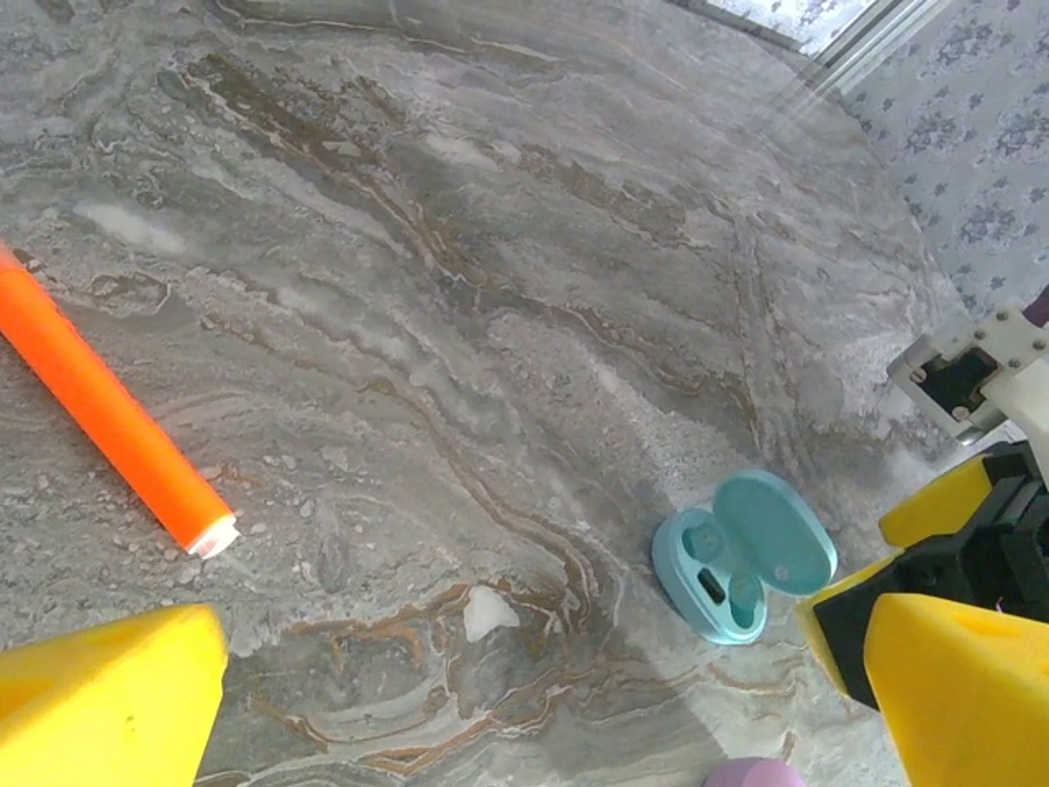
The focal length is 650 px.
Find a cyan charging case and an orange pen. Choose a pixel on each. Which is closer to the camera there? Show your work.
Cyan charging case: pixel (718, 558), depth ≈ 27.0 cm
Orange pen: pixel (136, 446), depth ≈ 17.8 cm
Comparison: 17.8 < 27.0
Answer: orange pen
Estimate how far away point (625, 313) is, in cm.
33.5
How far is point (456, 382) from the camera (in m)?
0.261
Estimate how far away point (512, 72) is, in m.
0.373
